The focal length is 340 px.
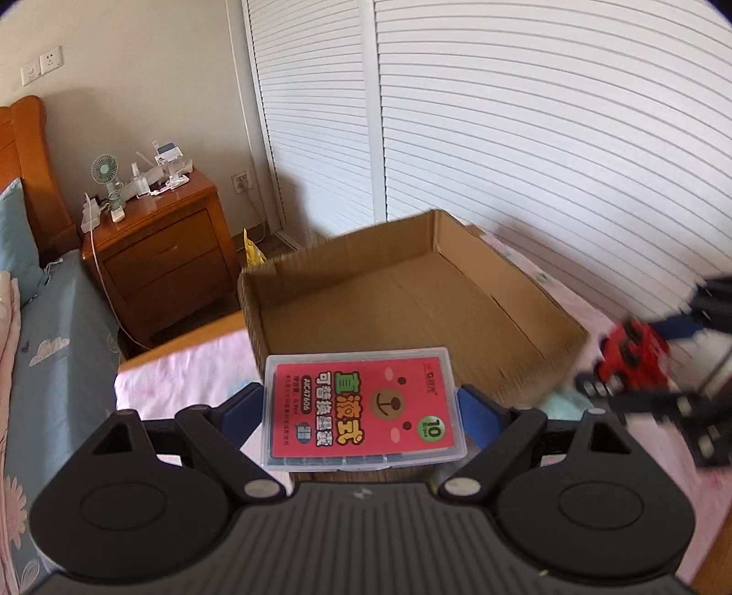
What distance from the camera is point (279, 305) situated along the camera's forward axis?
0.387m

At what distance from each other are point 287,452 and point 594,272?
0.536 m

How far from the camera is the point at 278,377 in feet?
0.483

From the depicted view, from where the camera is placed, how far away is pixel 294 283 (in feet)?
1.249

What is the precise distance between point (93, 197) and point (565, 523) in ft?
4.708

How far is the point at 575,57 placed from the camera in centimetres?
29.8

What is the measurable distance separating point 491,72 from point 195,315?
1204 mm

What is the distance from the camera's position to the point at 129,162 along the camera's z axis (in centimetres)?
99.4

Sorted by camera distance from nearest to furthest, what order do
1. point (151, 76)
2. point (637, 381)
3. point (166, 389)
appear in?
point (637, 381), point (166, 389), point (151, 76)

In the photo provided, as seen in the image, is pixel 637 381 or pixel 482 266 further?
pixel 482 266

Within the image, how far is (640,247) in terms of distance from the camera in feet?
1.201

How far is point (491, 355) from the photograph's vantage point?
1.011 ft

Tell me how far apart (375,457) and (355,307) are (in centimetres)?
25.5

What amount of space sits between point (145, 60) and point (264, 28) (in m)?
0.467

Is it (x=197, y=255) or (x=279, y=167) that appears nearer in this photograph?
(x=197, y=255)

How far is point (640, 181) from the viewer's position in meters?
0.321

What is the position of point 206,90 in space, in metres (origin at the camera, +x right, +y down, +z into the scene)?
(-0.614, -0.859, 1.045)

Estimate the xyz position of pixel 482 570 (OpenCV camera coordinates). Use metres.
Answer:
(0.018, 0.040, 0.038)

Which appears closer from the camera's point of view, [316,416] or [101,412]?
[316,416]

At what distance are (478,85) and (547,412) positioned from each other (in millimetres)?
500

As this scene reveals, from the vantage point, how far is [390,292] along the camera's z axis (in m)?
0.390

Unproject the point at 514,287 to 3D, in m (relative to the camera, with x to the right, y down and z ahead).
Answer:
(0.152, -0.020, 0.314)

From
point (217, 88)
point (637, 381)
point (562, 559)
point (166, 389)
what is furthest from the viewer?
point (217, 88)
